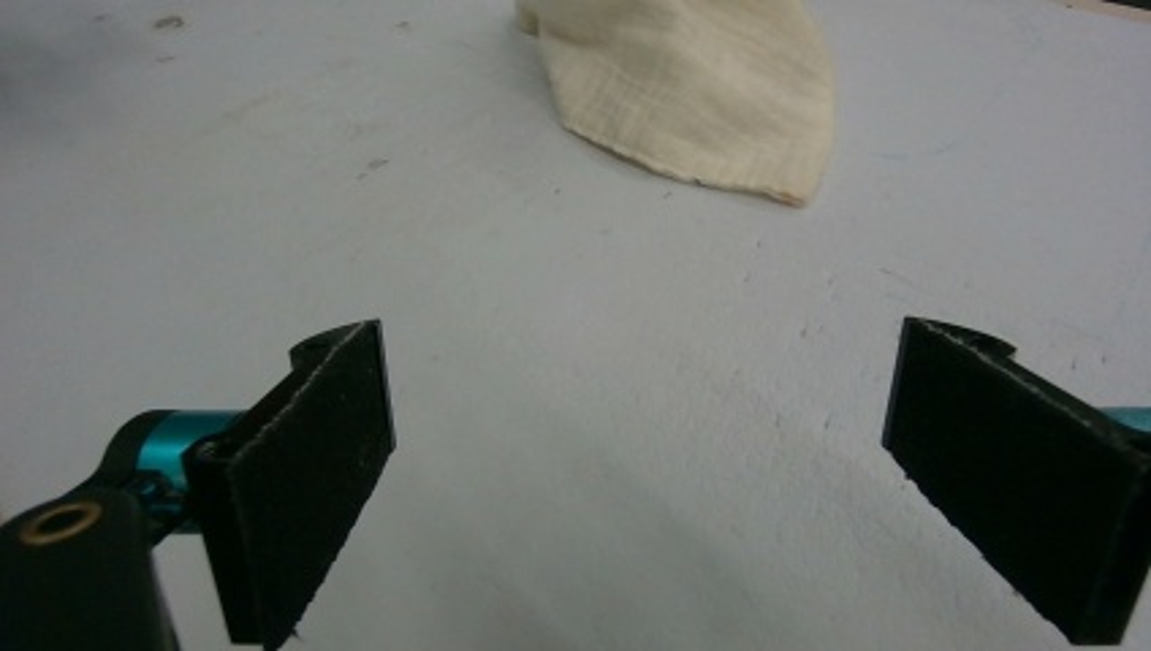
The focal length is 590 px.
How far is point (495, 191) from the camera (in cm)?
24.0
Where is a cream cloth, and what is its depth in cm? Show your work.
Position in the image: (693, 80)
Edges: (557, 103), (832, 103)
Size in the image = 832 - 557 = 275 px
True size: about 12.1 cm
Depth = focal length * true size / size in the image = 590 * 12.1 / 275 = 26.0 cm
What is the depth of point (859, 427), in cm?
16.2
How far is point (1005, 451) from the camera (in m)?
0.074
